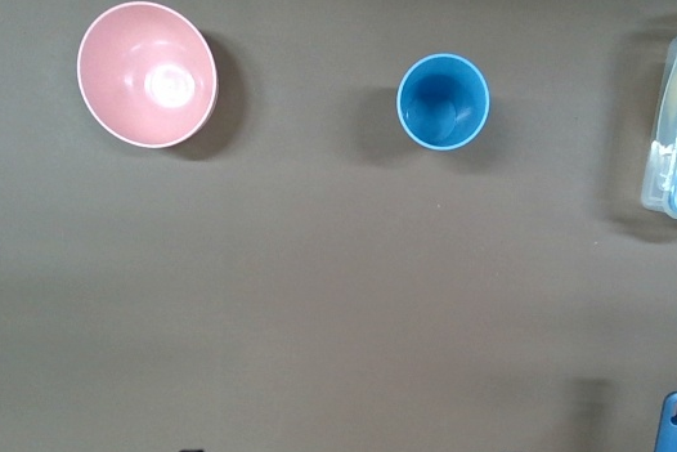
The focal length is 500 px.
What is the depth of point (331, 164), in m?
0.556
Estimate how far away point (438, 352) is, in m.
0.600
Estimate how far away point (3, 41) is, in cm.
52.6
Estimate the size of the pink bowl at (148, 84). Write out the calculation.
Real span ≈ 13.5 cm
Edges: (147, 3), (147, 146)
Span in the image = 146 - 3 = 143 px
